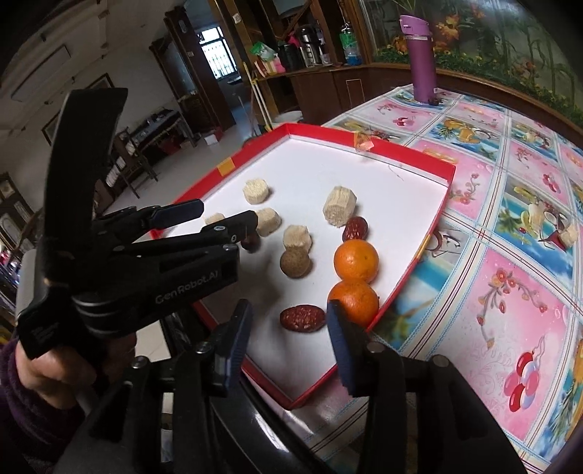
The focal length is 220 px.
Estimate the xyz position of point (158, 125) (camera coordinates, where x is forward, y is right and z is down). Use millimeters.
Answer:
(2620, -1974, -1824)

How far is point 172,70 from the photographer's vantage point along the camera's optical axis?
9.568 ft

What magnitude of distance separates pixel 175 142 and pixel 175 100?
1.326 meters

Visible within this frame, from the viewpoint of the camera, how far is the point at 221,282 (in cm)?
10.7

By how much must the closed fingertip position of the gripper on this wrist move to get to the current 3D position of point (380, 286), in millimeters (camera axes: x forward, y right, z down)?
(25, 67, -7)

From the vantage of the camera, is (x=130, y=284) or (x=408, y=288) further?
(x=408, y=288)

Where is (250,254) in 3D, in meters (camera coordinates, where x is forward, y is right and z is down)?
(0.205, -0.036, 0.007)

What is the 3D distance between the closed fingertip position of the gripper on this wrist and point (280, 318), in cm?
2.4

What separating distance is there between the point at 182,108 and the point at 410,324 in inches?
187.34

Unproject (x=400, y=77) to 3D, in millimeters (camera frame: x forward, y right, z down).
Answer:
(914, 653, -987)

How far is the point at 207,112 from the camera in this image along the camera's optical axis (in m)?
3.011

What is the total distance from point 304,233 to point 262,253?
0.044m

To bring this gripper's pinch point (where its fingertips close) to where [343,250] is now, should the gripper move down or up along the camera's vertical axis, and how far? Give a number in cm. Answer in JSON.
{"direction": "up", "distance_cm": 3.4}

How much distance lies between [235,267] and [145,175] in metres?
3.951

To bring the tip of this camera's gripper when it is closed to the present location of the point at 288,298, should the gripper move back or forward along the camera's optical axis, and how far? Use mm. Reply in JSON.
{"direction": "forward", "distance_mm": 39}

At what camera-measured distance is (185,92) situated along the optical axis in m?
3.312

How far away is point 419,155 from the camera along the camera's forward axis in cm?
20.2

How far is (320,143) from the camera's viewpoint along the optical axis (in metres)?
0.300

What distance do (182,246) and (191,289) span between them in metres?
0.031

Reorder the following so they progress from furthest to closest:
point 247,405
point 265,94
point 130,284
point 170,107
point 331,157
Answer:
point 170,107 > point 265,94 > point 331,157 > point 247,405 > point 130,284

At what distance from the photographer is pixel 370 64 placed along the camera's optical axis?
38.73 inches

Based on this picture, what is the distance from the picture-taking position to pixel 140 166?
2837 mm

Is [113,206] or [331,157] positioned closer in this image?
[331,157]

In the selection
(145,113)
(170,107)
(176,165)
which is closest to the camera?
(176,165)

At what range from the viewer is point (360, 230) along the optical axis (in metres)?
0.173

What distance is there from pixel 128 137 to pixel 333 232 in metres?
3.411

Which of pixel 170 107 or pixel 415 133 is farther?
pixel 170 107
